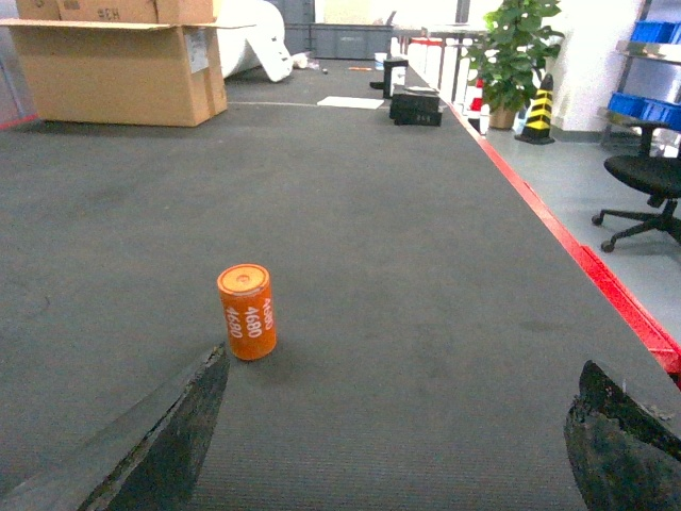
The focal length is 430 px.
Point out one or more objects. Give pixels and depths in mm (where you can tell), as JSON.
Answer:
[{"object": "orange cap", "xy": [247, 311], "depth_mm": 372}, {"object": "office chair", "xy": [650, 177]}]

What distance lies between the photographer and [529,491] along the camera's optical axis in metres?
0.311

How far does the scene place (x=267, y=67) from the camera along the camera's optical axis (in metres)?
1.868

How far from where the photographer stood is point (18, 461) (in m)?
0.319

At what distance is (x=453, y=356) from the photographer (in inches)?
16.52

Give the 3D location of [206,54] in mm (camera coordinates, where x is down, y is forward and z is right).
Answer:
(-600, 1208, -401)

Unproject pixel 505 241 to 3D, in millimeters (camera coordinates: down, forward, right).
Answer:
(-37, 638, 236)

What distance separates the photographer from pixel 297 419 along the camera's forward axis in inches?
13.89

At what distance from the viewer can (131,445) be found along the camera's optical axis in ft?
0.226

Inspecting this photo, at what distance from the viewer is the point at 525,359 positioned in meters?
0.419

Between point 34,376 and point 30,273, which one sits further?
point 30,273

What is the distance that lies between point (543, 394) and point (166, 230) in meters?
0.544

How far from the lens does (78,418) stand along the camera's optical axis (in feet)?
1.143

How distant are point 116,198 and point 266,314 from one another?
50.7 centimetres

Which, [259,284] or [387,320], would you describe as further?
[387,320]

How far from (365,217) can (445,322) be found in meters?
0.282

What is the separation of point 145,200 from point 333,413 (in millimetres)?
560

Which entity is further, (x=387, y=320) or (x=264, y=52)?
(x=264, y=52)
